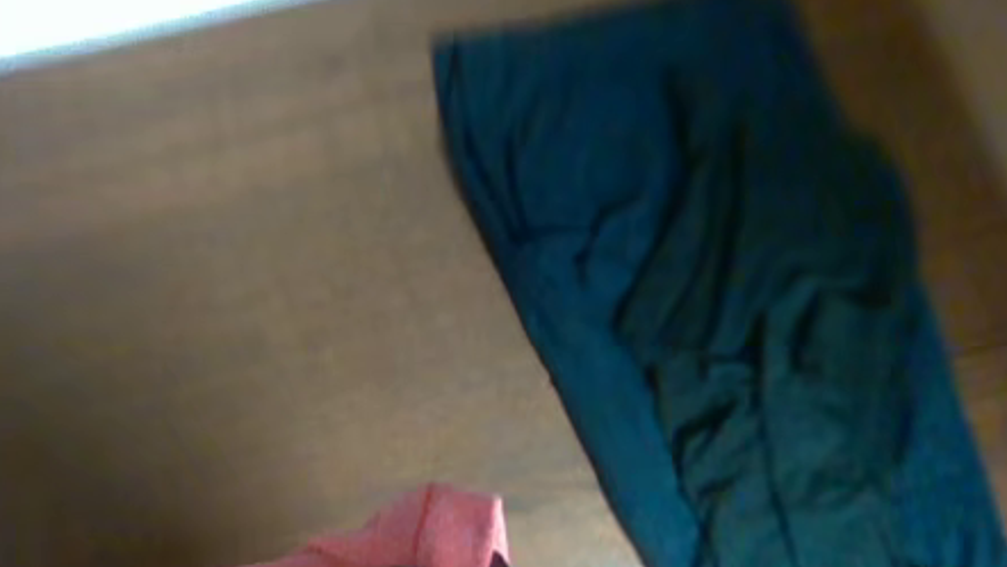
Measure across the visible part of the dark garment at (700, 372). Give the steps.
Actual size ≈ 26.9 cm
Edge pixels: (577, 430), (914, 274)
Size in pixels = √((914 − 577)² + (430 − 274)²) = 371 px
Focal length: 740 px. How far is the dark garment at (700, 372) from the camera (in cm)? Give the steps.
Depth = focal length × actual size ÷ size in pixels = 740 × 26.9 ÷ 371 = 53.7 cm
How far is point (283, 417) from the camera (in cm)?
49.9
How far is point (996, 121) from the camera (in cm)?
56.6
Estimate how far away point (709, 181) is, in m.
0.543
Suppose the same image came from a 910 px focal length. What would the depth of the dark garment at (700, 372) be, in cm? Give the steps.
Depth = focal length × actual size ÷ size in pixels = 910 × 26.9 ÷ 371 = 66.0 cm
